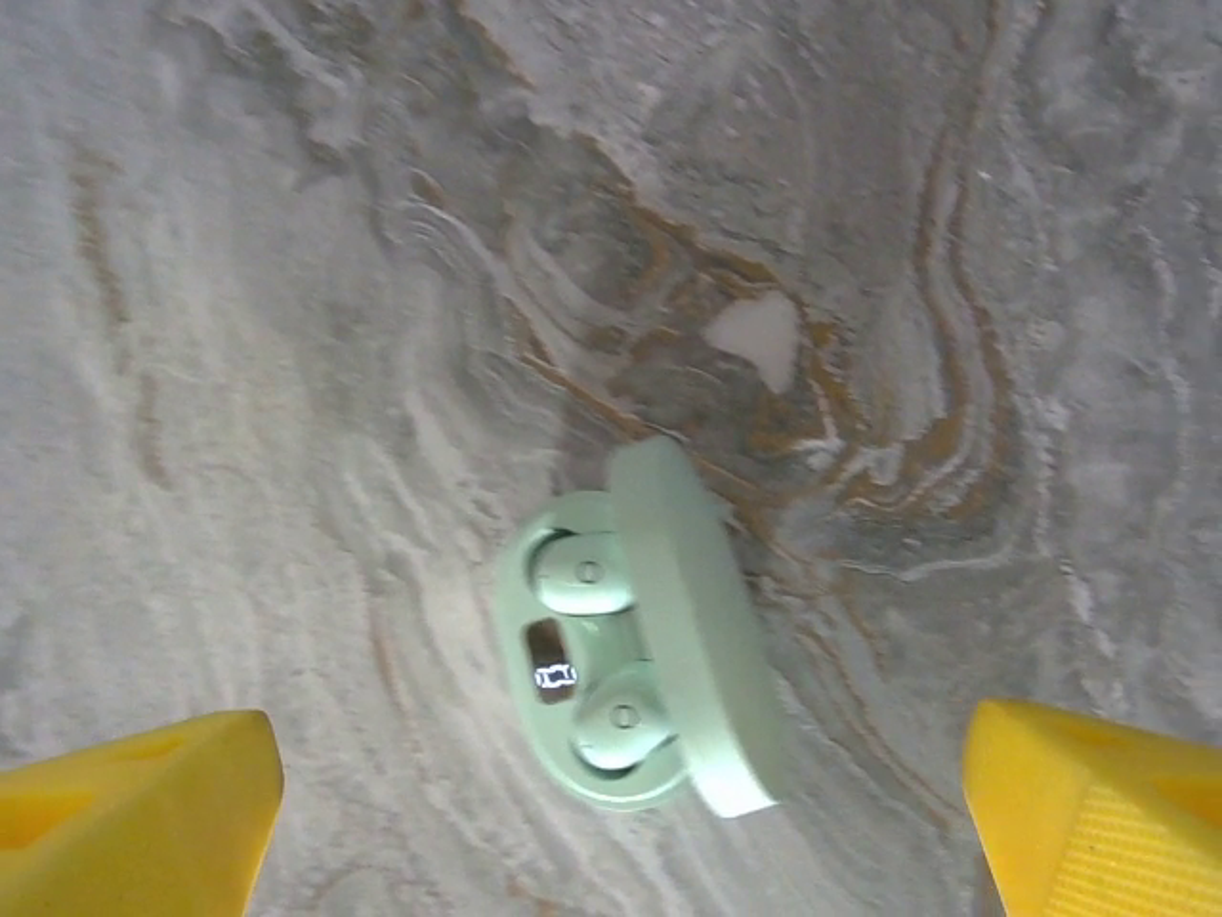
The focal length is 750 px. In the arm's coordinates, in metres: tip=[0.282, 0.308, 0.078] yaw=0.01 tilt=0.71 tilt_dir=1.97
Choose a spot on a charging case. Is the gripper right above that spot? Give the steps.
Charging case: at (573, 736)
Where the gripper would land: (714, 692)
Error right in the image ≈ -0.024 m
Error up in the image ≈ -0.007 m
Image right, in the arm's axes = (cos(yaw), sin(yaw)) = (cos(0.01), sin(0.01)) = (1.000, 0.010)
Image up, in the arm's axes = (-sin(yaw), cos(yaw)) = (-0.010, 1.000)
Move = error right × image right + error up × image up = -0.024 × (1.000, 0.010) + (-0.007) × (-0.010, 1.000) = (-0.024, -0.007) m
Goal = tip + move = (0.282, 0.308) + (-0.024, -0.007) = (0.258, 0.301) m
Length of the move = √((-0.024)² + (-0.007)²) = 0.025 m
Lined up (within 0.02 m)? 0.025 ≥ 0.02, so no
